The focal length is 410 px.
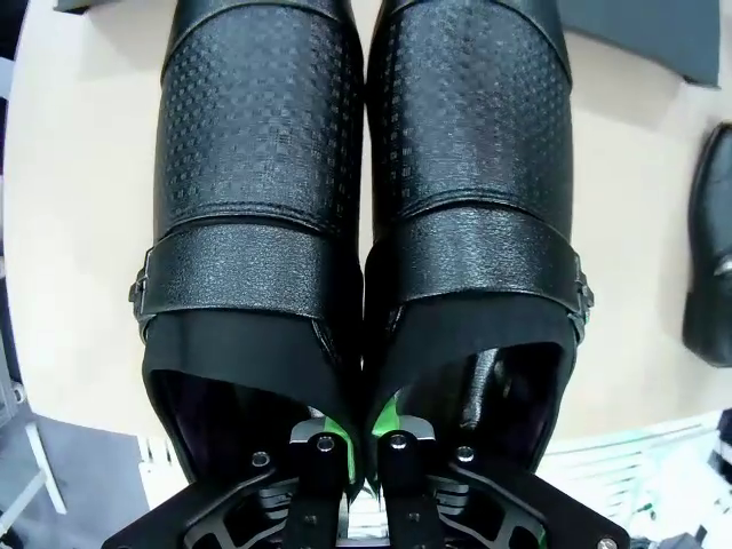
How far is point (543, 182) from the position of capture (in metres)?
0.11

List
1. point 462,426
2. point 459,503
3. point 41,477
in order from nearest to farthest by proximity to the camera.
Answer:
point 459,503 → point 462,426 → point 41,477

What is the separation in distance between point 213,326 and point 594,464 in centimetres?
69.7

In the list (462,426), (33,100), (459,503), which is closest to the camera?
(459,503)

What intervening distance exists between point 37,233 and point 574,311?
42.1 centimetres

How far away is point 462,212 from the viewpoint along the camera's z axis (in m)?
0.10

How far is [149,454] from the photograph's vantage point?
19.54 inches

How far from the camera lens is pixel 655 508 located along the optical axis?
0.55 m

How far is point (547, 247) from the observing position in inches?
4.11

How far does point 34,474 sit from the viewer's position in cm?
138.2

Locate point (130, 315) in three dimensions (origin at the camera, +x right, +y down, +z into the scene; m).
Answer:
(-0.207, 0.030, 0.326)

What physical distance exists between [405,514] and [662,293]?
1.423 ft

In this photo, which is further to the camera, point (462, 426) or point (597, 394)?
point (597, 394)

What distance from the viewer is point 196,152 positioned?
103mm

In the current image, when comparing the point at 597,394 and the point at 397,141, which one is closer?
the point at 397,141

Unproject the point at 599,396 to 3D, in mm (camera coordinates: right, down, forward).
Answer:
(254, 124, 387)

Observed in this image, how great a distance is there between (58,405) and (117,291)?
0.16 metres

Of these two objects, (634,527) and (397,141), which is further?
(634,527)

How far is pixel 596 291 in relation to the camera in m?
0.36

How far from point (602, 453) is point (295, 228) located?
686 millimetres

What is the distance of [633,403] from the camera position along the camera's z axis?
1.294ft

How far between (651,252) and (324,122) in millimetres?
403

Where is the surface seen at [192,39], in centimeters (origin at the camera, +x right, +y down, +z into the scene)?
(-5.3, -7.5, 10.6)
